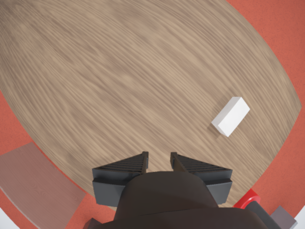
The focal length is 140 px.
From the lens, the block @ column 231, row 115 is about 254 millimetres away.
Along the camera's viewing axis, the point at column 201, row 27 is 264 millimetres out.
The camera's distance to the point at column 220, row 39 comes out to 267 millimetres.
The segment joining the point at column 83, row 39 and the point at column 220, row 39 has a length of 317 millimetres.
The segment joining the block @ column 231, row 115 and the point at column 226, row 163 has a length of 134 millimetres.
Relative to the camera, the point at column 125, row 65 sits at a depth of 275 millimetres.
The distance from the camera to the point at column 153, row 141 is 294 millimetres.
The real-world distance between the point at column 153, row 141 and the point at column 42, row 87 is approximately 311 millimetres.
